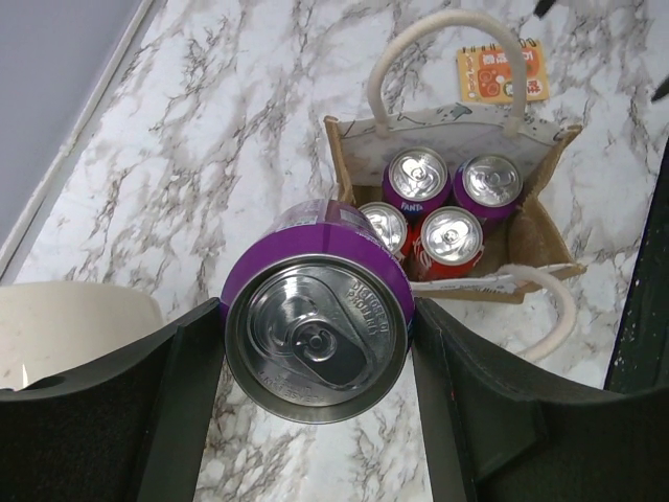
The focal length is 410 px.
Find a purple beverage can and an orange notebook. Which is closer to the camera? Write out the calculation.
Purple beverage can: at (317, 298), depth ≈ 11.9 cm
Orange notebook: at (484, 68), depth ≈ 51.1 cm
Depths: 11.9 < 51.1
Closer: purple beverage can
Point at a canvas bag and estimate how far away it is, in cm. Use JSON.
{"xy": [461, 131], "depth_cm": 37.1}
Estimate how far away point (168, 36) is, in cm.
58.5
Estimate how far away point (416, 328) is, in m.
0.131
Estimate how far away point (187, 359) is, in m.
0.105
